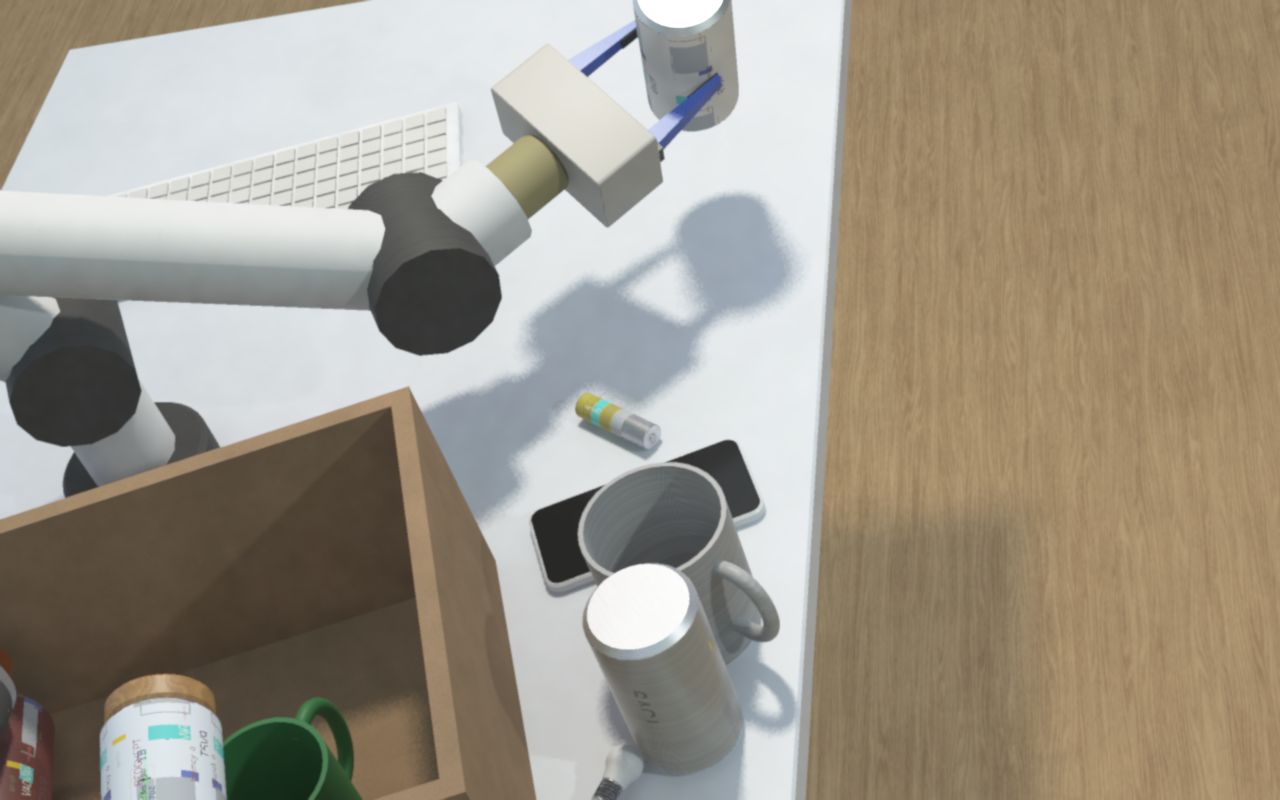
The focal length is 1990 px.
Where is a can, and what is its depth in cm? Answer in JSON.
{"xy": [688, 55], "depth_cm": 133.3}
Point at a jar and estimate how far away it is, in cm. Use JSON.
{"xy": [162, 741], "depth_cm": 105.3}
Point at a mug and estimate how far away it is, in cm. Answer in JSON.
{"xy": [674, 533], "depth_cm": 124.5}
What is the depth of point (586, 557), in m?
1.165
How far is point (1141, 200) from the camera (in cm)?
273.8
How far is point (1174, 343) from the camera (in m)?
2.544
